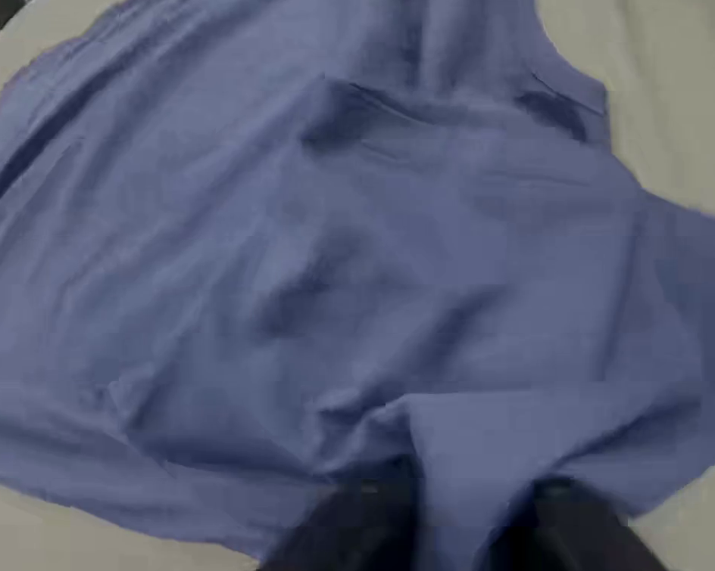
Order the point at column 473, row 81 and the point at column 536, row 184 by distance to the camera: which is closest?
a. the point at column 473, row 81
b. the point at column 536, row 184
b.
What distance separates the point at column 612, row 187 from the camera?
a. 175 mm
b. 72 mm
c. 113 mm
a.
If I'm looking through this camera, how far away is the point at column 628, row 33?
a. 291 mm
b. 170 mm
b.
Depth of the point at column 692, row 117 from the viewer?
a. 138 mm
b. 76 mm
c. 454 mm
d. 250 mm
a.
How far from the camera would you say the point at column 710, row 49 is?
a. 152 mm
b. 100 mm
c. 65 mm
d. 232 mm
a.
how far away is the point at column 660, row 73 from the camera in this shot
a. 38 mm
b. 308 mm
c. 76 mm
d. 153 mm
d.
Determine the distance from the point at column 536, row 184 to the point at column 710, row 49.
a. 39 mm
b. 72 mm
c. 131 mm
c.
